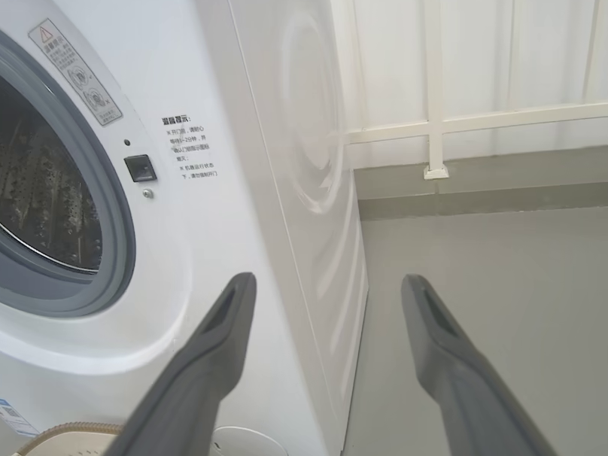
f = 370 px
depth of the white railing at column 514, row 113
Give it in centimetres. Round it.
Roughly 104 centimetres
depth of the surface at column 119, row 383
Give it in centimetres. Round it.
Roughly 46 centimetres
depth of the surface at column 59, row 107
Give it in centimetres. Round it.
Roughly 30 centimetres
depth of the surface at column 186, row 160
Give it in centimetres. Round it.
Roughly 28 centimetres
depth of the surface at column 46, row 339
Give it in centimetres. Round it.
Roughly 48 centimetres
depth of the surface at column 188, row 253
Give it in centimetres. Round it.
Roughly 33 centimetres
